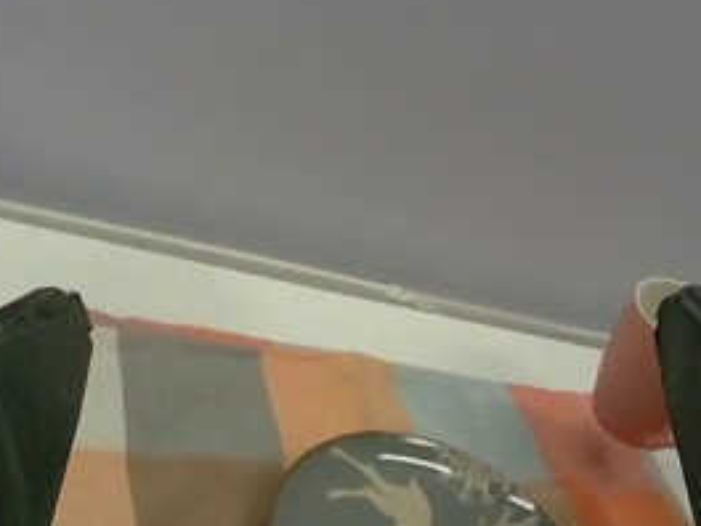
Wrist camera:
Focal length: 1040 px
What distance is the spot at pixel x=516, y=277 from the camera at (centimetres)? Reply in plain English.
The camera sees the spot at pixel x=516, y=277 at a depth of 90.8 centimeters.
Okay, how far behind the spot at pixel x=277, y=407 does the spot at pixel x=378, y=221 sit (centimetres)? Reply in plain English.
Relative to the spot at pixel x=277, y=407, the spot at pixel x=378, y=221 is further back by 15.3 centimeters.
Is the spot at pixel x=65, y=399 or the spot at pixel x=59, y=41 the nearer one? Reply in plain English.
Measured from the camera, the closer of the spot at pixel x=65, y=399 and the spot at pixel x=59, y=41 is the spot at pixel x=65, y=399.
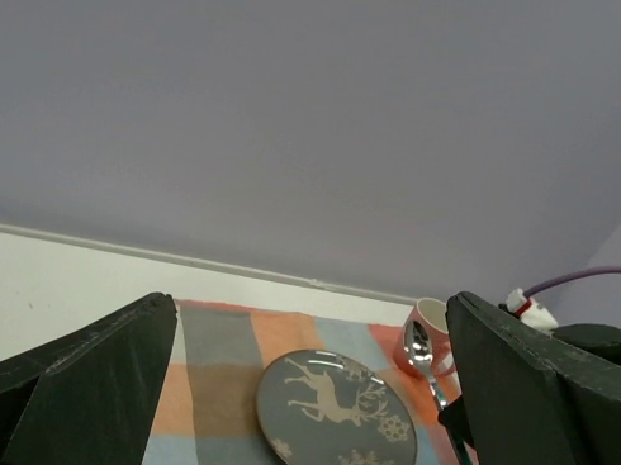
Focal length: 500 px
What distance is the spot at pixel x=309, y=341 from the camera at (centimetres)? Reply in plain English.
The camera sees the spot at pixel x=309, y=341 at a depth of 71.9 centimeters.
Is the spot at pixel x=540, y=418 or the spot at pixel x=413, y=464 the nearer one? Reply in plain English.
Measured from the camera, the closer of the spot at pixel x=540, y=418 and the spot at pixel x=413, y=464 is the spot at pixel x=540, y=418.
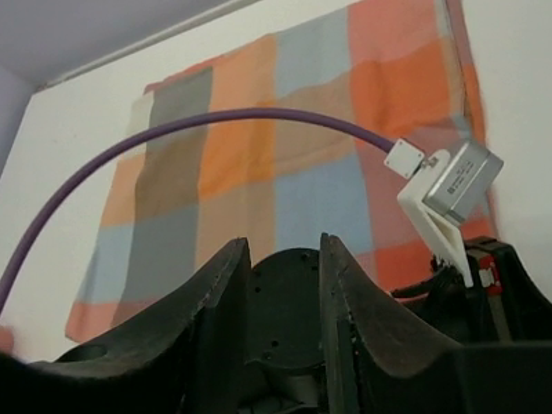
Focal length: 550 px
What distance is the spot at pixel x=181, y=207 from the camera at (centimetres)? Reply in plain English.
The camera sees the spot at pixel x=181, y=207 at a depth of 63.4 centimeters.
Is the spot at pixel x=446, y=243 or the spot at pixel x=523, y=198 the nearer one? Reply in plain English.
Measured from the camera, the closer of the spot at pixel x=446, y=243 and the spot at pixel x=523, y=198 is the spot at pixel x=446, y=243.
